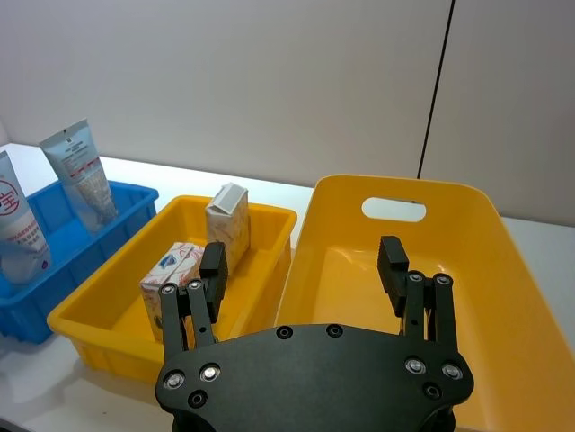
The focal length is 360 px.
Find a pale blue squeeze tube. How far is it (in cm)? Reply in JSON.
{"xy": [82, 172], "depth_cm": 45.6}
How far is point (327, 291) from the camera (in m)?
0.442
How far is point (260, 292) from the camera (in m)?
0.350
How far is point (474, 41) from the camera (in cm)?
48.5
